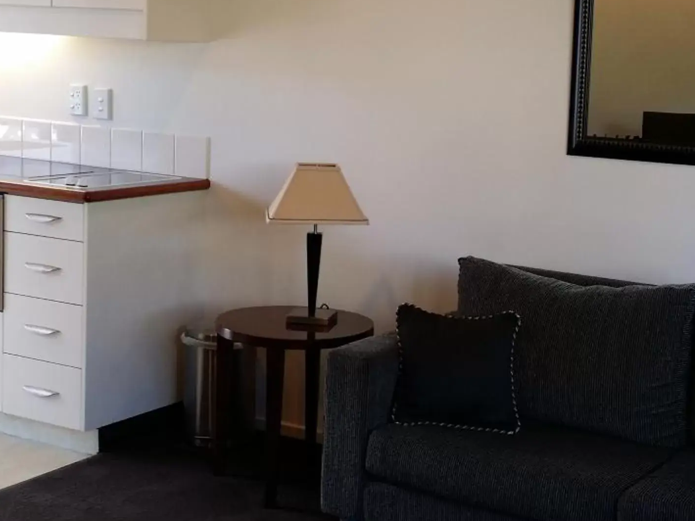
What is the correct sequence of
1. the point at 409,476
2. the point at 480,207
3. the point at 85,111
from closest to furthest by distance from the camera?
1. the point at 409,476
2. the point at 480,207
3. the point at 85,111

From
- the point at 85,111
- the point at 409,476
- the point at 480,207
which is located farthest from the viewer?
the point at 85,111

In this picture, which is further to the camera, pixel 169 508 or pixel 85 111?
pixel 85 111

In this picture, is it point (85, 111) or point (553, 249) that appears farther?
point (85, 111)

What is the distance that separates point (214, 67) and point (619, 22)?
5.18ft

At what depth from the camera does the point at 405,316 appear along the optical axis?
3.63 meters

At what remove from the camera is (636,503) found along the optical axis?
3059 millimetres

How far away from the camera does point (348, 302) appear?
450 centimetres

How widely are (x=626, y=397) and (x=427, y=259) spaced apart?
40.7 inches

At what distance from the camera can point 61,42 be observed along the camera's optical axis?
4977 mm

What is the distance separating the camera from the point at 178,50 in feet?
15.5

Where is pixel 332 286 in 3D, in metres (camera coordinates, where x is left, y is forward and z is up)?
(0.05, 4.52, -0.09)

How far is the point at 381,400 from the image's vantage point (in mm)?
3548

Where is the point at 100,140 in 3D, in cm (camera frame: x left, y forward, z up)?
(95, 494, 47)

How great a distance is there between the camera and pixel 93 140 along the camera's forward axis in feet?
16.3

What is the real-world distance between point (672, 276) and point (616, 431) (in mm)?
589

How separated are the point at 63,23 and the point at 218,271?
1050 mm

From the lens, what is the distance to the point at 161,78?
477 cm

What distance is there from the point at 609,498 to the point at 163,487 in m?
1.61

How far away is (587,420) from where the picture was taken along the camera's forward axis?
11.5ft

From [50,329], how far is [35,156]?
3.28ft

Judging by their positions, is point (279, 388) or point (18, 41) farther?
point (18, 41)

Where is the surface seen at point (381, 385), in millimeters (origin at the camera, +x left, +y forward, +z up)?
(-95, 3535, -346)
